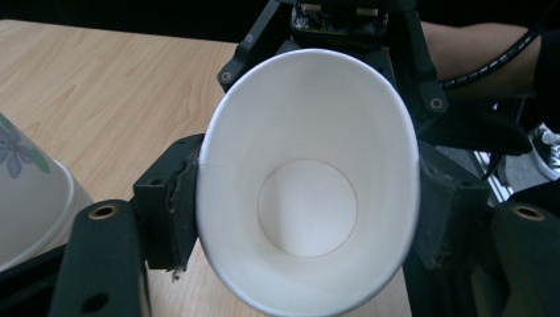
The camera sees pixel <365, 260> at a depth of 9 centimetres.
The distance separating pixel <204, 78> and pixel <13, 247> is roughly 31 centimetres.
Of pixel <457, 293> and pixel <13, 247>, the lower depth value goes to pixel <13, 247>.
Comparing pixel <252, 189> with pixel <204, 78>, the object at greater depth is pixel <204, 78>.
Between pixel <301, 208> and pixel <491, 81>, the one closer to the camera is pixel <301, 208>.
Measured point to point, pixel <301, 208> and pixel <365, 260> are 3 centimetres apart.
